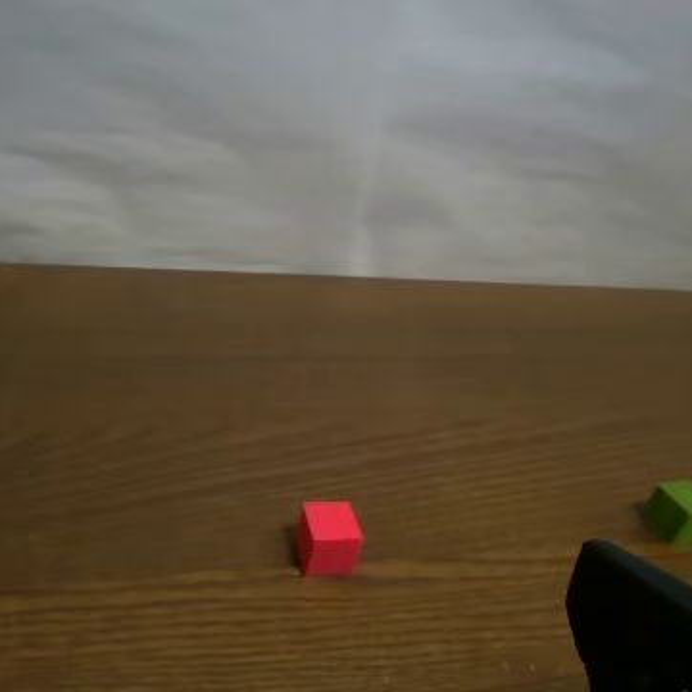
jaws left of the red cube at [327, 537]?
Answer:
Yes.
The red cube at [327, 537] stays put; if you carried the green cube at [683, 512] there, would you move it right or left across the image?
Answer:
Left.
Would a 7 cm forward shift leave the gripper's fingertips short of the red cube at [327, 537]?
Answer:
Yes.
